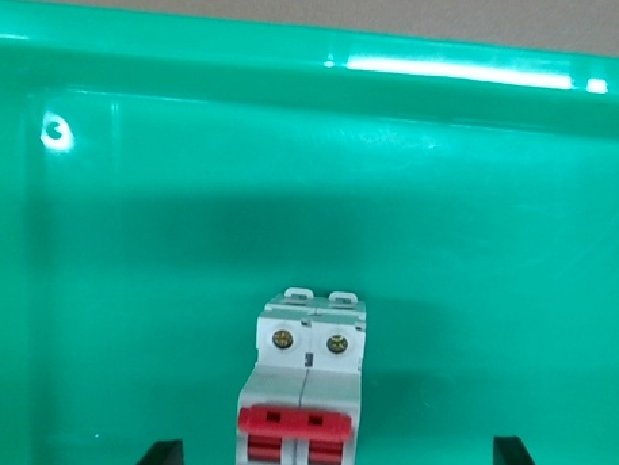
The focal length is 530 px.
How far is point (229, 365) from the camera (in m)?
0.22
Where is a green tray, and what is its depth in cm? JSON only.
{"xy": [342, 37], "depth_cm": 16.4}
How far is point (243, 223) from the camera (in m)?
0.21
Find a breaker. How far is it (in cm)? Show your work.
Location: (297, 434)
Endpoints: (238, 406), (360, 415)
Apparent size = √((360 − 238)² + (415 − 406)²) = 122 px
True size ≈ 3.5 cm
Depth = focal length × true size ÷ apparent size = 530 × 3.5 ÷ 122 = 15.2 cm
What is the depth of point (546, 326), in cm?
21.3
